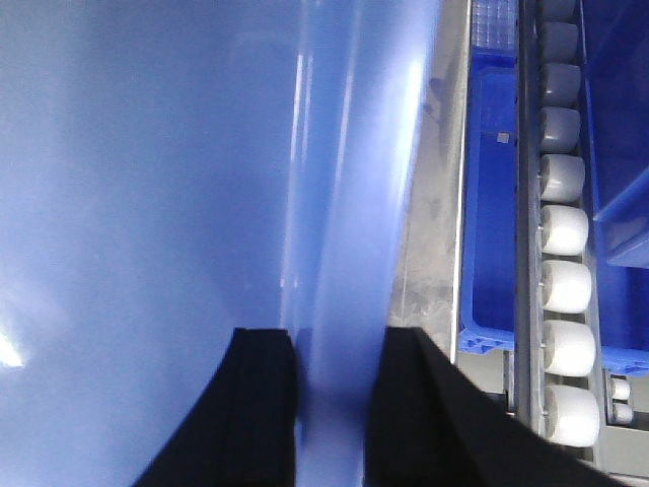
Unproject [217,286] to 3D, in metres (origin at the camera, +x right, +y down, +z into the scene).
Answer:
(-0.044, 0.025, 0.207)

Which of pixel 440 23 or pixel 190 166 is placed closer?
pixel 190 166

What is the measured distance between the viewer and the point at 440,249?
253 millimetres

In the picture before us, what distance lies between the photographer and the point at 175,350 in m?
0.203

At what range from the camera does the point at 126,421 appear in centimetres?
19.8

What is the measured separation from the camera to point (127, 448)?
0.642 ft

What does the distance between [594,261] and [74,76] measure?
300 mm

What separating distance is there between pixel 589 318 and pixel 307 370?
25.7 centimetres

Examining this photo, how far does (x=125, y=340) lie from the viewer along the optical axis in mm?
204

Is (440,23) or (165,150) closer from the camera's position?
(165,150)

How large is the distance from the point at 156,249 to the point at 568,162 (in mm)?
239

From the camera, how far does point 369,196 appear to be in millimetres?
93

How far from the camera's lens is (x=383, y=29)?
9.3 centimetres

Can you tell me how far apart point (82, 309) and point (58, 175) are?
0.060 m

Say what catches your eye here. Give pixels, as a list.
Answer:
- dark blue bin (492, 203)

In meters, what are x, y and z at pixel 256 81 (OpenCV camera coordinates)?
(-0.031, -0.065, 0.227)

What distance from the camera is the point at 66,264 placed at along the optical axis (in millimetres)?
212

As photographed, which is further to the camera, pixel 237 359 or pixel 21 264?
pixel 21 264
